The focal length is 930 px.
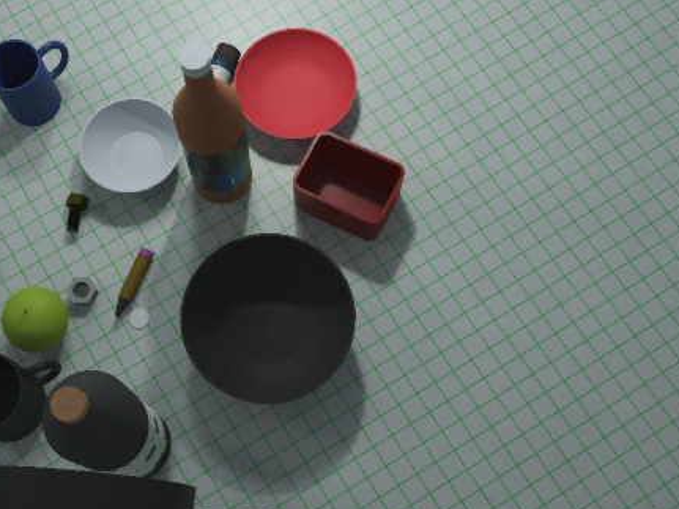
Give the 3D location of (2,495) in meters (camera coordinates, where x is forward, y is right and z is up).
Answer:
(0.426, -0.158, -0.113)

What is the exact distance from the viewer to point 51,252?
1.145 m

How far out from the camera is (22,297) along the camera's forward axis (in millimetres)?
1057

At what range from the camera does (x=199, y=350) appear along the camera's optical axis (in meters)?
1.072

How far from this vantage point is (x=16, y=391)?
108.7 cm

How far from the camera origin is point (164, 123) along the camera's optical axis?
1178 mm

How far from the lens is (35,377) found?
108.3 centimetres

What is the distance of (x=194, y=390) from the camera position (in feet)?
3.603

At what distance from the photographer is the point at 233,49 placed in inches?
47.41

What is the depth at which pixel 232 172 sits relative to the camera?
1090mm
